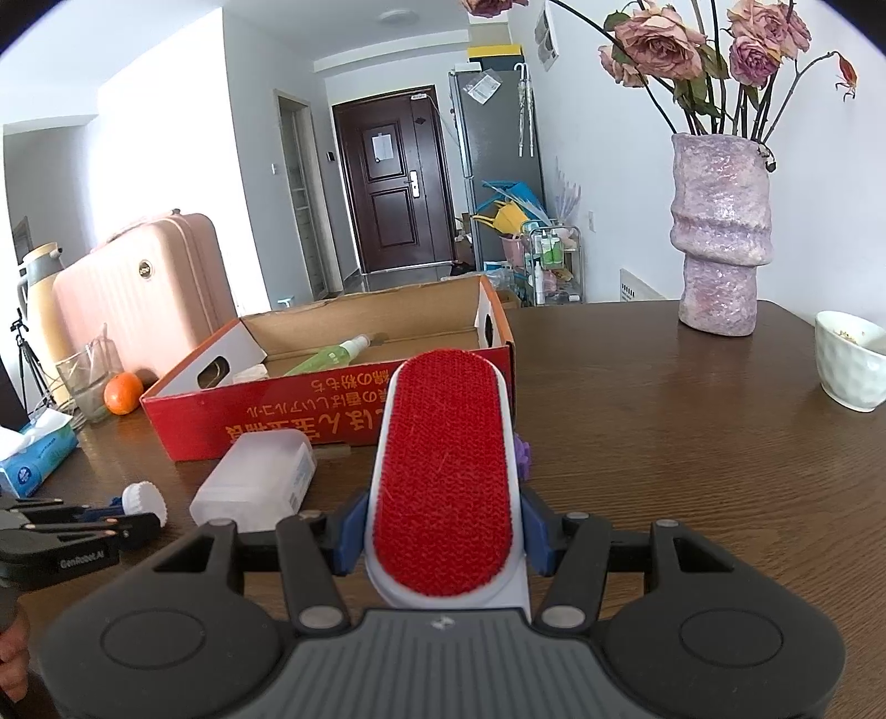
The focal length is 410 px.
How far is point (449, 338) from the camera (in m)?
0.499
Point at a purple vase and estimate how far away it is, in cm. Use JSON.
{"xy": [720, 244], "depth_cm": 35.7}
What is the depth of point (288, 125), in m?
3.023
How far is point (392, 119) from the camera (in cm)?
379.2
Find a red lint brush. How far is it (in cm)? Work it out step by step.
Location: (443, 476)
Opposite edges: (370, 489), (519, 481)
Apparent size = sqrt((519 - 370)^2 + (489 - 481)^2) = 149 px
Actual size ≈ 4.8 cm
Distance = focal length * actual size / apparent size = 410 * 4.8 / 149 = 13.2 cm
